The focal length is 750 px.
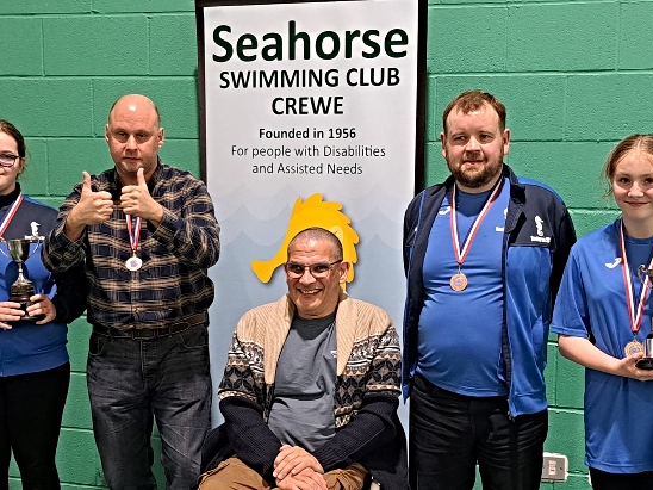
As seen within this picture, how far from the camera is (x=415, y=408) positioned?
7.29 ft

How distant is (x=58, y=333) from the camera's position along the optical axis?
2.53m

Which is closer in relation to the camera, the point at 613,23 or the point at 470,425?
the point at 470,425

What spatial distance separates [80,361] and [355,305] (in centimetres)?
146

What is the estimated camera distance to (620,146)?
76.1 inches

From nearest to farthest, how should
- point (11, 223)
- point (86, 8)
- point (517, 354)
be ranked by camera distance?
point (517, 354)
point (11, 223)
point (86, 8)

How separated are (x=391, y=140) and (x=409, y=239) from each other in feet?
1.89

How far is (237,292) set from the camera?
2.95 m

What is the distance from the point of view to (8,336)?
95.8 inches

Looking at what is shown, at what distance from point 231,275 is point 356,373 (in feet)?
3.02

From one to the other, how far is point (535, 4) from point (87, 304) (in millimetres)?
1845

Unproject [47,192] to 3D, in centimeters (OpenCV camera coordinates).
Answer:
(-115, -22, 312)

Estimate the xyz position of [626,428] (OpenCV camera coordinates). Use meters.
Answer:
(0.77, 0.47, 1.92)

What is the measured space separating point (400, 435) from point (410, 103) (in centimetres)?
118

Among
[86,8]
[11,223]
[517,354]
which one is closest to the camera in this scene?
[517,354]

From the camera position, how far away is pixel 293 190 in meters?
2.86

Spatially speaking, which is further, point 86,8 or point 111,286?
point 86,8

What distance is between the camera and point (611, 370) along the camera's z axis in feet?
6.17

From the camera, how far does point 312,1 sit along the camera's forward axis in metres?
2.74

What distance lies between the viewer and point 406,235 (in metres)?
2.32

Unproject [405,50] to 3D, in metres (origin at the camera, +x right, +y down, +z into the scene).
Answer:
(0.28, -0.69, 2.68)

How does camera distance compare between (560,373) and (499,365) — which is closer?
(499,365)

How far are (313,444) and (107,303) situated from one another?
0.79m
